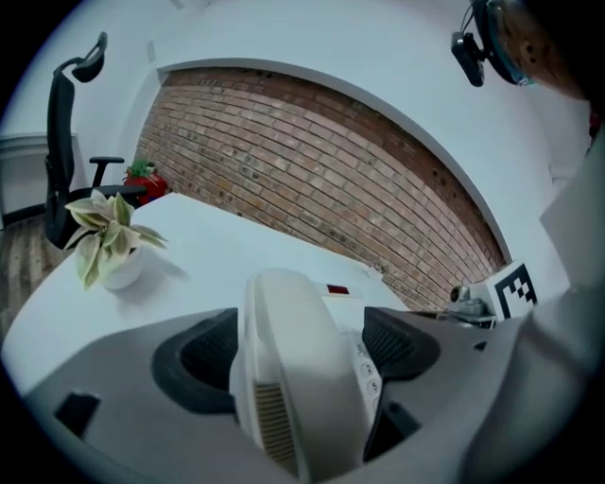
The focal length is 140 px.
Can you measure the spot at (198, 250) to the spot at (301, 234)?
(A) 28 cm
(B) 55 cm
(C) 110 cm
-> (B) 55 cm
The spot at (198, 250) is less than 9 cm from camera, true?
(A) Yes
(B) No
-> (B) No
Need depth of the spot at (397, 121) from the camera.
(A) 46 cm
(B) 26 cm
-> (A) 46 cm
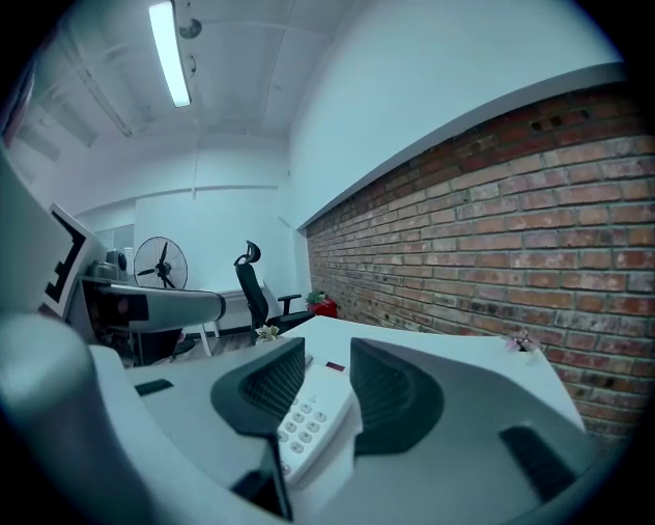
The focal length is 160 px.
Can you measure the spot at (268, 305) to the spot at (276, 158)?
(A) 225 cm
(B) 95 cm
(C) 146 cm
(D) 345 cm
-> (A) 225 cm
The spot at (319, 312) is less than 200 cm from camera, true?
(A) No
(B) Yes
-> (B) Yes
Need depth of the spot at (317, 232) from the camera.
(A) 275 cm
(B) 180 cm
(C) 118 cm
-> (B) 180 cm
